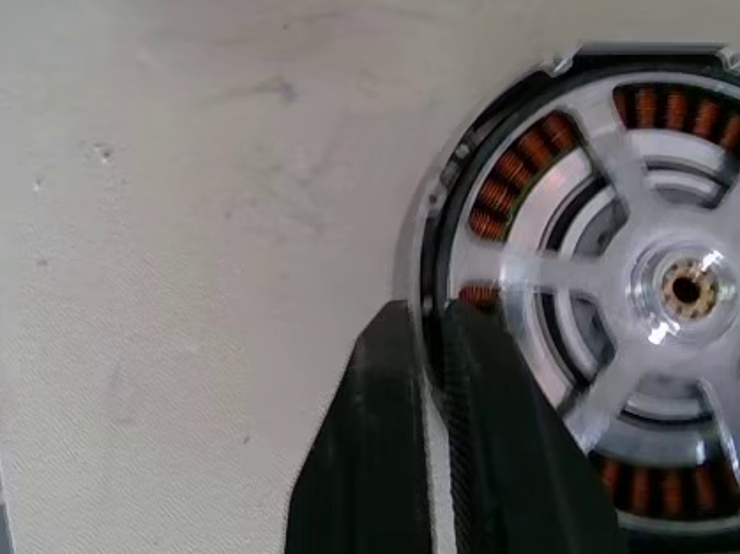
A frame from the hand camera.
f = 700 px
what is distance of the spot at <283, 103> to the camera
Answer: 17 cm
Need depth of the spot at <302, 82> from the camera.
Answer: 17 cm
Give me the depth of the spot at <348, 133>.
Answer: 16 cm
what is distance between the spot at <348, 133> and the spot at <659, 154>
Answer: 7 cm
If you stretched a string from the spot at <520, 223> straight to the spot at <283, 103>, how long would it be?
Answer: 8 cm
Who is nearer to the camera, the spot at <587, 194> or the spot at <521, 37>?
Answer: the spot at <587, 194>
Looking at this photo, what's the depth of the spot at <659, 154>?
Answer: 12 cm
